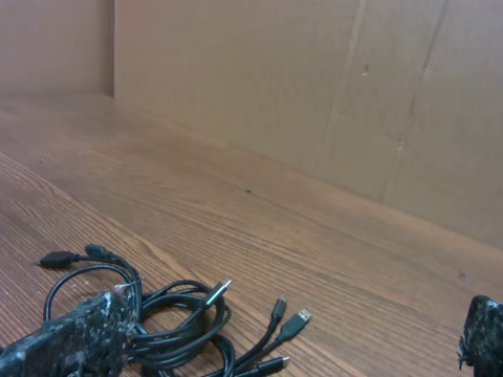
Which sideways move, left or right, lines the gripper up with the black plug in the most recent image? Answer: Left.
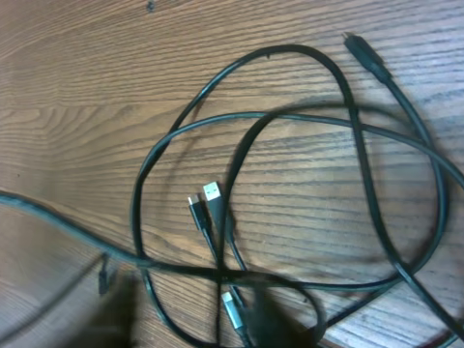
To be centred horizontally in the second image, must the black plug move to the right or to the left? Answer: Left.
